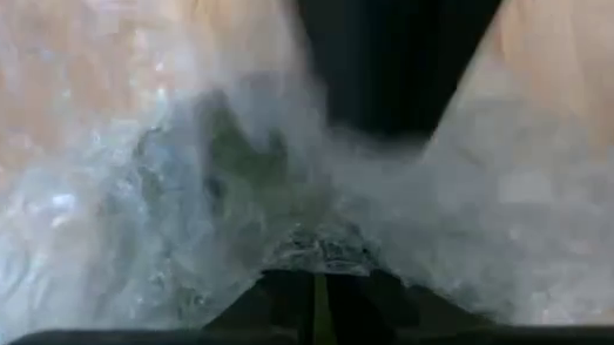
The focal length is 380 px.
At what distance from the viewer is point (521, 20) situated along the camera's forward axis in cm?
24.1

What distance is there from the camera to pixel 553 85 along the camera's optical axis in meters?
0.225

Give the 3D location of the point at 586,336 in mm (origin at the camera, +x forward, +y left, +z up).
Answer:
(35, -26, -15)

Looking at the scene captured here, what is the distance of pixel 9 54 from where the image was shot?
0.175 meters

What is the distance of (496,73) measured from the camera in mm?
223

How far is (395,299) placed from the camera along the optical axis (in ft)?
0.219

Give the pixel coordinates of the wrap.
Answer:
[317, 249]

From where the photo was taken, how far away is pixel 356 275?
7.8 centimetres

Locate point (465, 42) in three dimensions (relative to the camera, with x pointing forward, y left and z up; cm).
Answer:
(5.1, -2.1, 1.7)

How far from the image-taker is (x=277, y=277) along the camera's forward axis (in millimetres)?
75

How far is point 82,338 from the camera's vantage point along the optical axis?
0.032 metres
